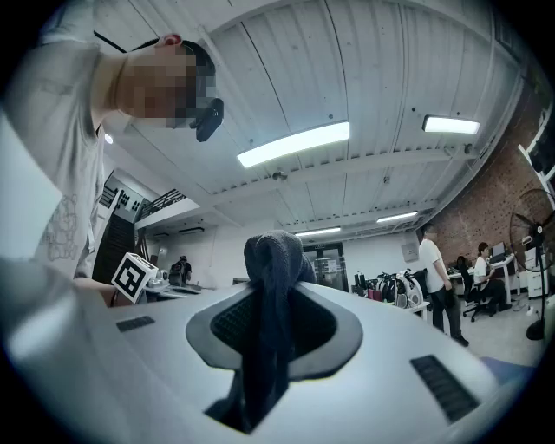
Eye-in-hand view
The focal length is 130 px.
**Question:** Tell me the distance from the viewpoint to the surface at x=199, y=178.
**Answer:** Its depth is about 2.28 m.

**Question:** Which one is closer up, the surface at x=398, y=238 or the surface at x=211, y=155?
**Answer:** Pretty sure it's the surface at x=211, y=155.

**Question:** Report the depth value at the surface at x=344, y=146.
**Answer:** Roughly 1.67 m.

